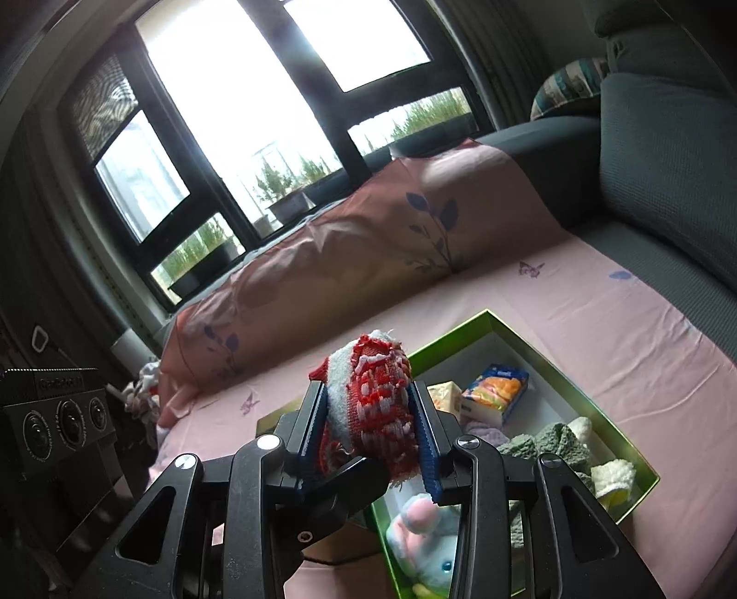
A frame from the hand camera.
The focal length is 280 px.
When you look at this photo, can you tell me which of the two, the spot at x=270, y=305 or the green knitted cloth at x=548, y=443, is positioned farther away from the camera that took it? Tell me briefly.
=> The spot at x=270, y=305 is further away.
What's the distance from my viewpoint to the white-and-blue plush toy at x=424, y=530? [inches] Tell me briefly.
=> Maybe 6.3 in.
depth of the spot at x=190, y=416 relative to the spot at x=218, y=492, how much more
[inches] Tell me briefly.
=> By about 21.9 in.
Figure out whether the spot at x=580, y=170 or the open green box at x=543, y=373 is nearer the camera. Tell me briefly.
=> The open green box at x=543, y=373 is closest.
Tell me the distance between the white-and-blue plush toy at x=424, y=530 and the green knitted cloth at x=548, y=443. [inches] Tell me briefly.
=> Best guess: 4.3 in.
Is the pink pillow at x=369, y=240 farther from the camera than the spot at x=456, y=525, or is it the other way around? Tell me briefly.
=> It would be the pink pillow at x=369, y=240.
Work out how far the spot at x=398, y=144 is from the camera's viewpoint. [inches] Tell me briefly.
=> Roughly 43.7 in from the viewpoint.
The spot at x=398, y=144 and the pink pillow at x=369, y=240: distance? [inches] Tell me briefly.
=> Best guess: 32.8 in.
